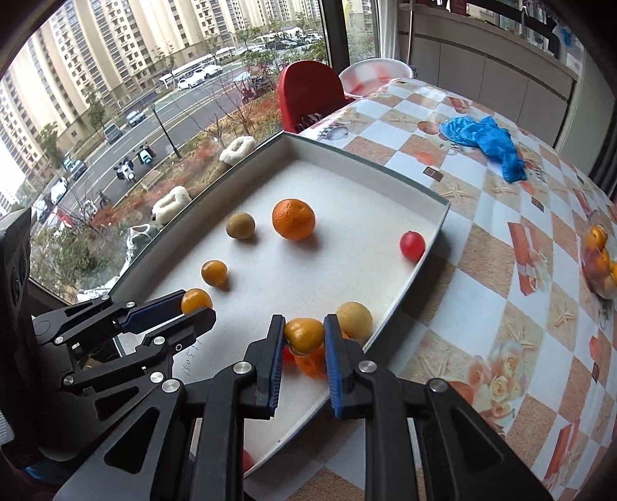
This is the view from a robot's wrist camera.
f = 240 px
<question>Is the large orange at pixel 292,214 small enough across to fit a 10 mm opening?
(1) Yes
(2) No</question>
<answer>2</answer>
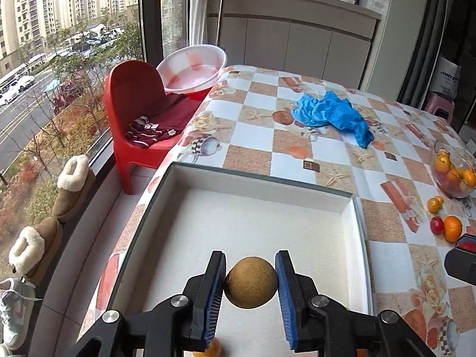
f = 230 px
<question>Is the brownish-yellow round fruit at pixel 251,284 small enough across to fit a 55 mm opening?
(1) Yes
(2) No</question>
<answer>1</answer>
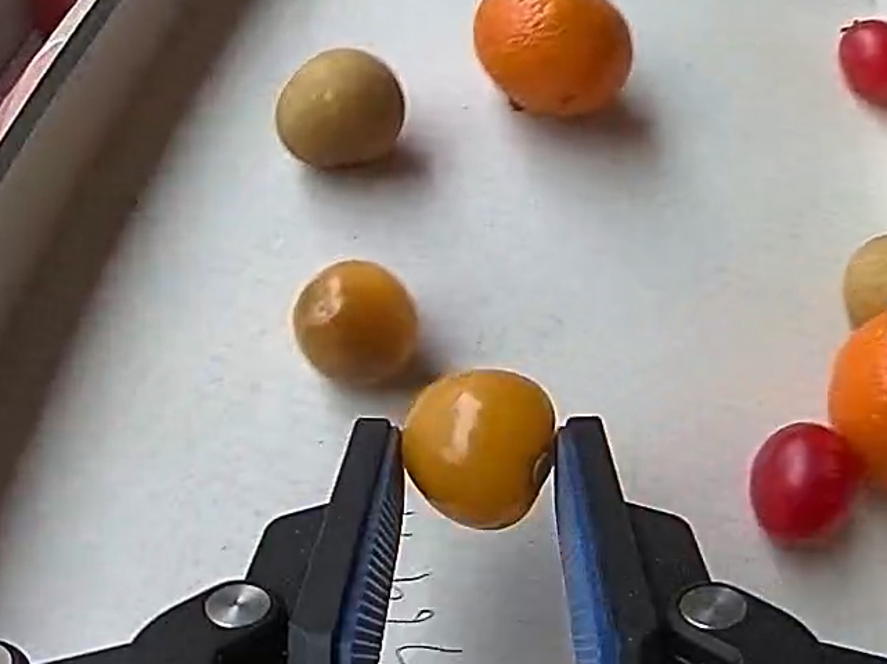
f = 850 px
<question>Is the brown round fruit at pixel 338,112 small enough across to fit a 60 mm opening?
(1) No
(2) Yes</question>
<answer>2</answer>
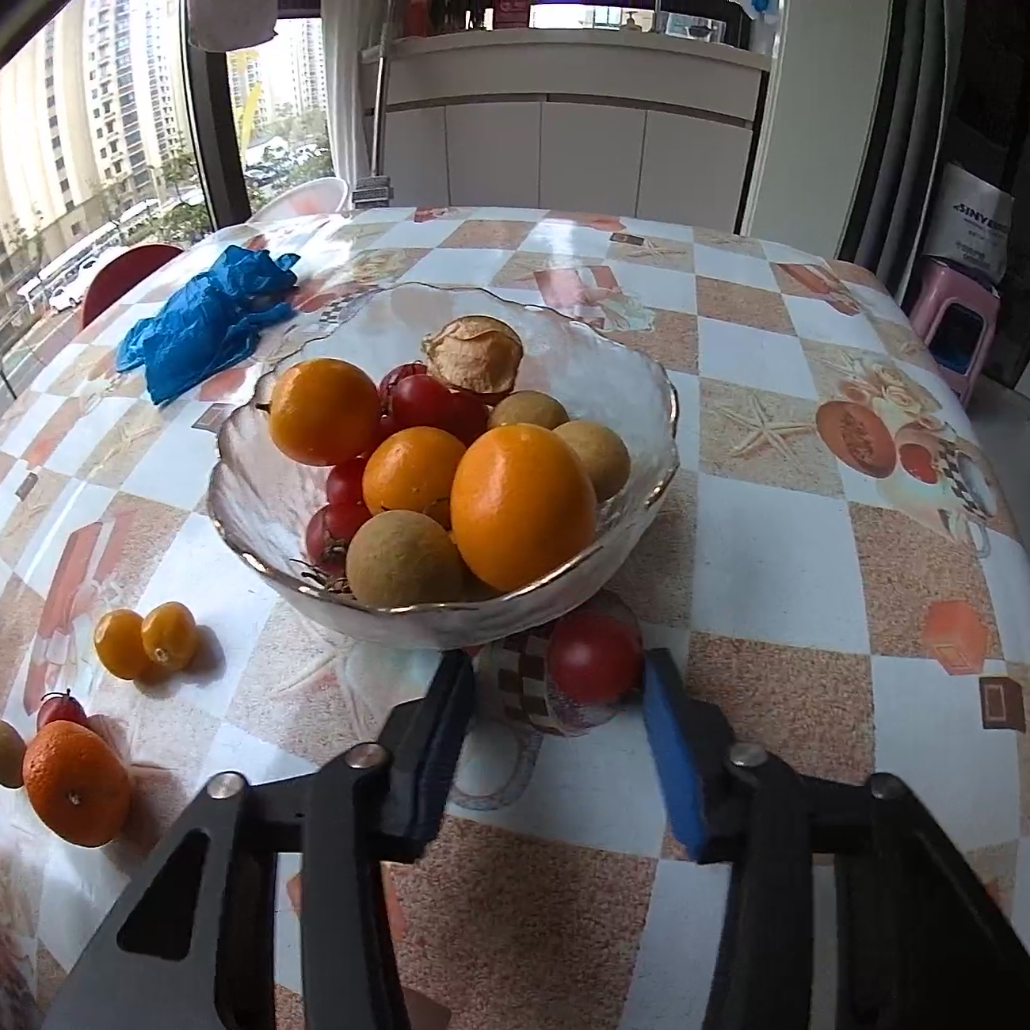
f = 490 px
<question>Is the red fruit at pixel 595,652 small enough across to fit a 10 mm opening?
(1) No
(2) Yes</question>
<answer>1</answer>
